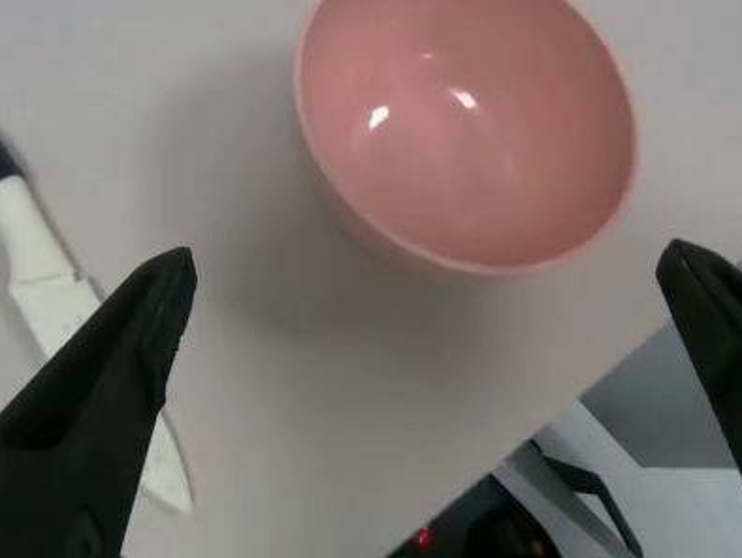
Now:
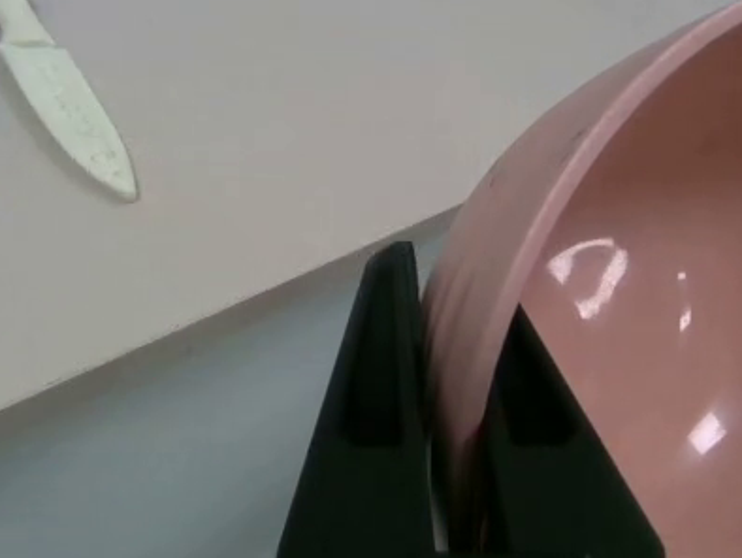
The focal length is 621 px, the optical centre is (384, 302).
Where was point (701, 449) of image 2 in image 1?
out of view
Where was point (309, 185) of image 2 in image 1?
[370, 456]
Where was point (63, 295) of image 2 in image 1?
out of view
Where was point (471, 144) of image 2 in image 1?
[535, 360]
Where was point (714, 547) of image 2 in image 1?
out of view
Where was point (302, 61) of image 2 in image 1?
hidden
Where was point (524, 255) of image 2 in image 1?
moved
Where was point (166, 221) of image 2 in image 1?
[233, 533]
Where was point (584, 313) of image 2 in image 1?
out of view
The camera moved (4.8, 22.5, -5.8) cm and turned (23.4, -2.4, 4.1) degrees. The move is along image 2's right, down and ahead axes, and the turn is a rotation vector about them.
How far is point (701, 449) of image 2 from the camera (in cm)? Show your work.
Match in image 1: out of view, so can't triangulate
Depth: about 15.6 cm
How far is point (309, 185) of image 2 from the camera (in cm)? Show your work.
Match in image 1: (370, 456)
Lens distortion: small
Corrected for the turn = (370, 456) rotated by (-23.4, 2.4, -4.1) degrees = (420, 775)
Shift in y = 775 - 185 = 590 px
Pixels from centre = 775 - 302 = 473 px
Depth = (focal length * move down - pixels from centre * move ahead) / shift = (621 * 22.5 - 473 * (-5.8)) / 590 = (13972.5 - (-2743.4)) / 590 = 16715.9 / 590 = 28.3 cm
